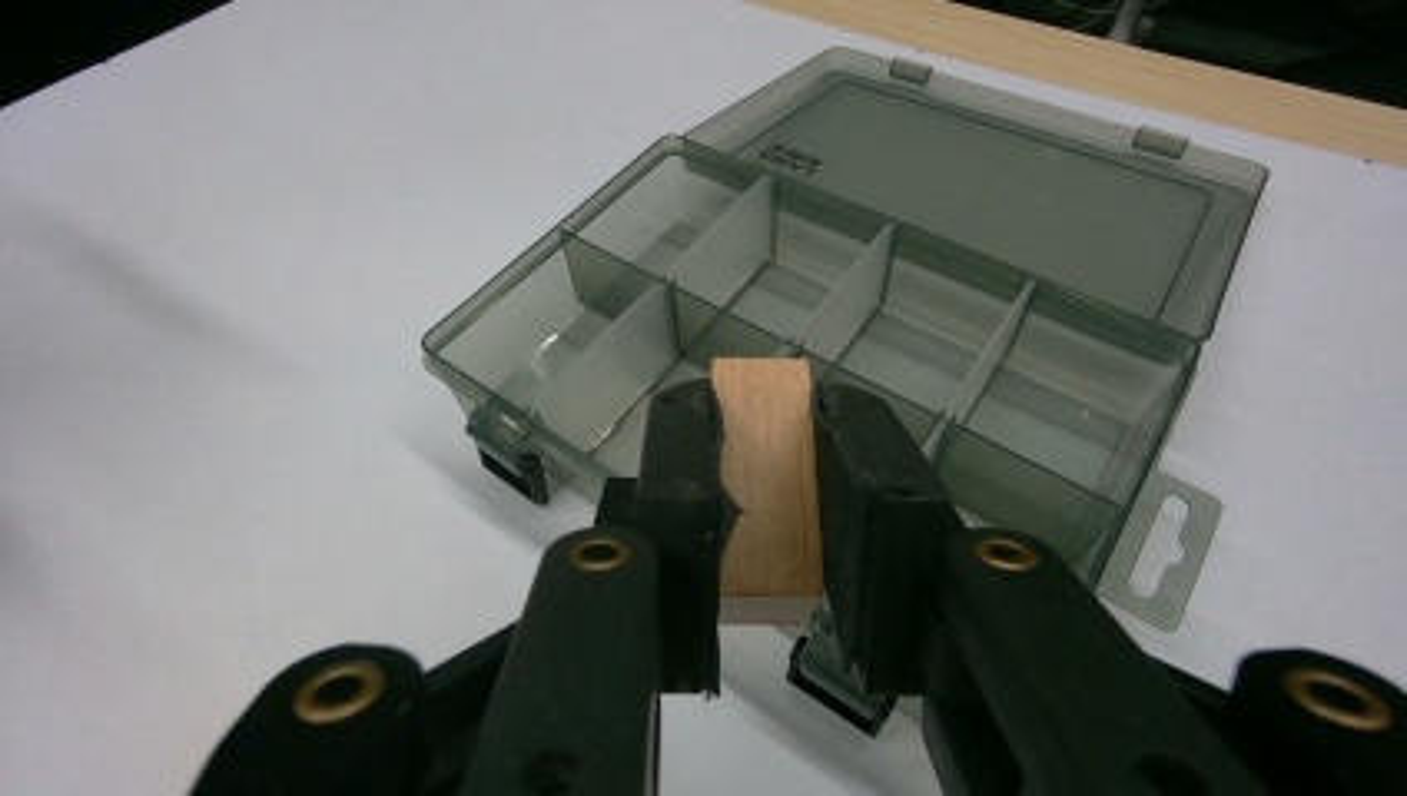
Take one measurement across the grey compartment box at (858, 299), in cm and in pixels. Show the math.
Real span ≈ 21.0 cm
Opposite edges: (530, 250), (1196, 350)
Span in the image = √((1196 − 530)² + (350 − 250)²) = 673 px
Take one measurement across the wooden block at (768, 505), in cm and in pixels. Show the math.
Real span ≈ 3.5 cm
Opposite edges: (762, 361), (773, 623)
Span in the image = √((773 − 762)² + (623 − 361)²) = 262 px
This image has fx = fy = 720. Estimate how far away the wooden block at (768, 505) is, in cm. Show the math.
Depth = focal length × real span / span in the image = 720 × 3.5 / 262 = 9.6 cm
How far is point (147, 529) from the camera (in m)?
0.24
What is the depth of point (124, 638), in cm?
21.6
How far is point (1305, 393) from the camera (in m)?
0.24
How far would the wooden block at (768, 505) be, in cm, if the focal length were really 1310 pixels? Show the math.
Depth = focal length × real span / span in the image = 1310 × 3.5 / 262 = 17.5 cm
